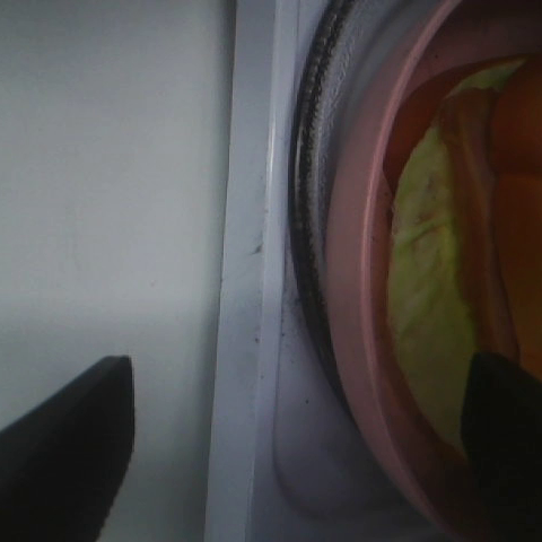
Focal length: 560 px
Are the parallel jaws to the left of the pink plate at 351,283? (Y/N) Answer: Y
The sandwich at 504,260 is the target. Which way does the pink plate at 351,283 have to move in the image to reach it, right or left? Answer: right
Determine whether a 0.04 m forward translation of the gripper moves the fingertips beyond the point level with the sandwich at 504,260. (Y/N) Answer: N
